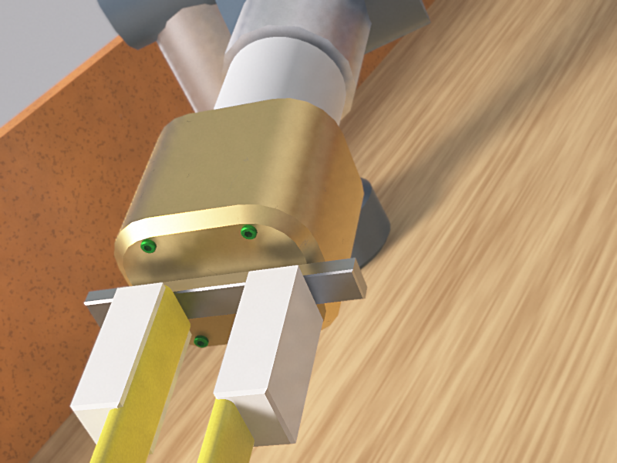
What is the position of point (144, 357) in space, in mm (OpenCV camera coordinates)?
(-48, 37, 357)

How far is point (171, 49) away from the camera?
0.664 meters

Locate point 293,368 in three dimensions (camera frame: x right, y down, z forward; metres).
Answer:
(-0.004, 0.039, 0.346)

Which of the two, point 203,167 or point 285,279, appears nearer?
point 285,279

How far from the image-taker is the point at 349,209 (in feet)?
1.322

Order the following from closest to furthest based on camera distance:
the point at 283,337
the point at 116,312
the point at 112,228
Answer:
the point at 283,337 < the point at 116,312 < the point at 112,228

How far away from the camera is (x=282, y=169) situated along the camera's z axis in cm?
37.5

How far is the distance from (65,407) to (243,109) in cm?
36.1

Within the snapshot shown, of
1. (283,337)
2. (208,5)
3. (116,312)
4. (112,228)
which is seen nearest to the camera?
(283,337)

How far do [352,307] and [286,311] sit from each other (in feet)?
1.047

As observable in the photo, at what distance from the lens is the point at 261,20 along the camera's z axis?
0.453 metres

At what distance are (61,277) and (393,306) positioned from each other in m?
0.210

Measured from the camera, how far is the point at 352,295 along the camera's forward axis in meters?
0.367

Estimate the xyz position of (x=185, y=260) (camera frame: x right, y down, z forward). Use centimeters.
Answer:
(-3.8, 0.9, 37.8)

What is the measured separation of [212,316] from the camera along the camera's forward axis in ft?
1.291

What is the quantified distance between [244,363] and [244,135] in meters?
0.087

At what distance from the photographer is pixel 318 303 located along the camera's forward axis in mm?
372

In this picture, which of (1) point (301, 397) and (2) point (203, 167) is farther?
(2) point (203, 167)

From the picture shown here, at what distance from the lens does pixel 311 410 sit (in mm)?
588

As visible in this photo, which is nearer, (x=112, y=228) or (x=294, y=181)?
(x=294, y=181)

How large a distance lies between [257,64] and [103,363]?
133 mm

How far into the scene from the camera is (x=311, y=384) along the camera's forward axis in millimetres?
611

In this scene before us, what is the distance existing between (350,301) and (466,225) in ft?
0.262
